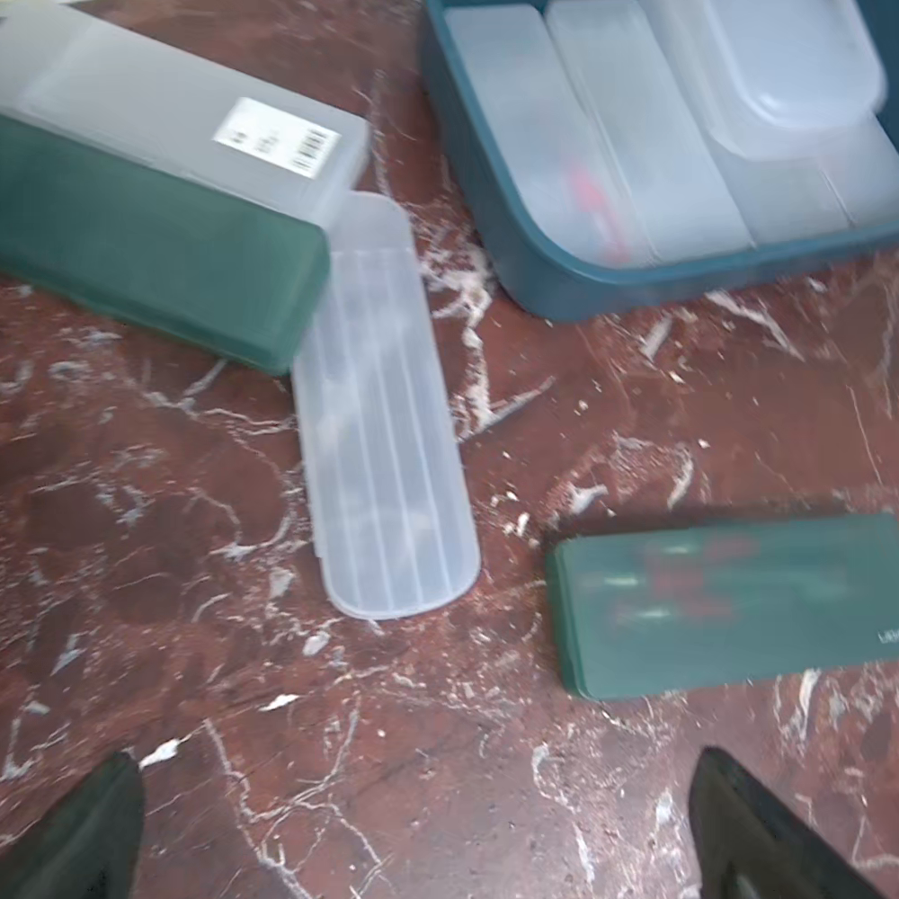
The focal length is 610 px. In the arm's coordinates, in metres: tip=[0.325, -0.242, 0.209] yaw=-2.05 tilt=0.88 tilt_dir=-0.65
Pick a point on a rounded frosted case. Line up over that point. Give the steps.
Rounded frosted case: pixel (382, 417)
Spot straight below the gripper: (328, 725)
Error right in the image ≈ 0.019 m
Error up in the image ≈ 0.136 m
Image right, in the arm's axes = (cos(yaw), sin(yaw)) = (cos(-2.05), sin(-2.05)) = (-0.461, -0.887)
Image up, in the arm's axes = (-sin(yaw), cos(yaw)) = (0.887, -0.461)
Move = error right * image right + error up * image up = 0.019 * (-0.461, -0.887) + 0.136 * (0.887, -0.461) = (0.112, -0.080) m
New position = tip + move = (0.325, -0.242) + (0.112, -0.080) = (0.437, -0.322) m
Distance to move = sqrt(0.112^2 + (-0.080)^2) = 0.138 m
Lined up to begin with (within 0.02 m)? 0.138 >= 0.02, so no
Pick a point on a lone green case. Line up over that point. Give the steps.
Lone green case: pixel (737, 605)
Spot straight below the gripper: (328, 725)
Error right in the image ≈ 0.197 m
Error up in the image ≈ 0.050 m
Image right, in the arm's axes = (cos(yaw), sin(yaw)) = (cos(-2.05), sin(-2.05)) = (-0.461, -0.887)
Image up, in the arm's axes = (-sin(yaw), cos(yaw)) = (0.887, -0.461)
Move = error right * image right + error up * image up = 0.197 * (-0.461, -0.887) + 0.050 * (0.887, -0.461) = (-0.046, -0.198) m
New position = tip + move = (0.325, -0.242) + (-0.046, -0.198) = (0.279, -0.440) m
Distance to move = sqrt((-0.046)^2 + (-0.198)^2) = 0.203 m
Lined up to begin with (within 0.02 m)? 0.203 >= 0.02, so no
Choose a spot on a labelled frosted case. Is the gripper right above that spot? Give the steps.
Labelled frosted case: pixel (159, 101)
Spot straight below the gripper: (328, 725)
Error right in the image ≈ -0.109 m
Error up in the image ≈ 0.288 m
Image right, in the arm's axes = (cos(yaw), sin(yaw)) = (cos(-2.05), sin(-2.05)) = (-0.461, -0.887)
Image up, in the arm's axes = (-sin(yaw), cos(yaw)) = (0.887, -0.461)
Move = error right * image right + error up * image up = -0.109 * (-0.461, -0.887) + 0.288 * (0.887, -0.461) = (0.306, -0.036) m
New position = tip + move = (0.325, -0.242) + (0.306, -0.036) = (0.631, -0.278) m
Distance to move = sqrt(0.306^2 + (-0.036)^2) = 0.308 m
Lined up (within 0.02 m)? 0.308 >= 0.02, so no
